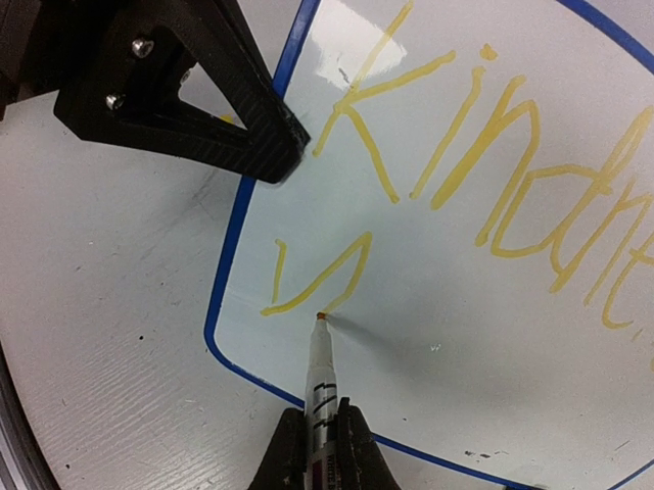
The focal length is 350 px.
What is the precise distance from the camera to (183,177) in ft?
0.840

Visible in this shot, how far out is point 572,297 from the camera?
106 mm

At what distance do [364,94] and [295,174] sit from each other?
3.6 cm

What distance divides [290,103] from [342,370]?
114mm

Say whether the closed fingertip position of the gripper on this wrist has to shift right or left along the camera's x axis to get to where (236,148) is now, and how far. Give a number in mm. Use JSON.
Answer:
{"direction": "left", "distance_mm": 29}

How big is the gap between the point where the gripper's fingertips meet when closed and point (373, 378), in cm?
6.1

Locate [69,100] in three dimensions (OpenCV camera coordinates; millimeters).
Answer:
(-84, -49, 92)

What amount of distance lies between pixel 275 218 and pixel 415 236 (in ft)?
0.165

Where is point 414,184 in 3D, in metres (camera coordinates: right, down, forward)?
(0.030, -0.020, 0.108)

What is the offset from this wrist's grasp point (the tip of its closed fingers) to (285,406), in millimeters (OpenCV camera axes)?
(-22, 44, 100)

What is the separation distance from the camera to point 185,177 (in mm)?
256

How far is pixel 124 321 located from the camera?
0.200 metres

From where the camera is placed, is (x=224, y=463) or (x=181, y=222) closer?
(x=224, y=463)

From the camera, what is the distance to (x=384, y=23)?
0.289 feet

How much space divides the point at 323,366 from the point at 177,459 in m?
0.133

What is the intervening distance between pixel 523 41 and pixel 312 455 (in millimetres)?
126

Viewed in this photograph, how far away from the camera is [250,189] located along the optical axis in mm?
125

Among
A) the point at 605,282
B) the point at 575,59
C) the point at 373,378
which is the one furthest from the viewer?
the point at 373,378

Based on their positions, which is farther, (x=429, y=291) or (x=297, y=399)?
(x=297, y=399)

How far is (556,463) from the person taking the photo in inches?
5.74

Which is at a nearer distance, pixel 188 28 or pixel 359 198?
pixel 188 28

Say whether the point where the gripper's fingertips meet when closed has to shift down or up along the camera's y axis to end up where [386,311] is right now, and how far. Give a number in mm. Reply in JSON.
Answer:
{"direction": "up", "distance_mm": 26}

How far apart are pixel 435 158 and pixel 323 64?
0.148 feet

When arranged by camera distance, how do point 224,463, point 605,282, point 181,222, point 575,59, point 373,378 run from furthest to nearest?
point 181,222 > point 224,463 > point 373,378 > point 605,282 > point 575,59

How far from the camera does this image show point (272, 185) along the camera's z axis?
12.2cm

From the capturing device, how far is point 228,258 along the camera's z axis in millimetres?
142

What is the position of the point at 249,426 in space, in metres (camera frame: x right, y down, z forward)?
(-0.041, 0.105, 0.185)
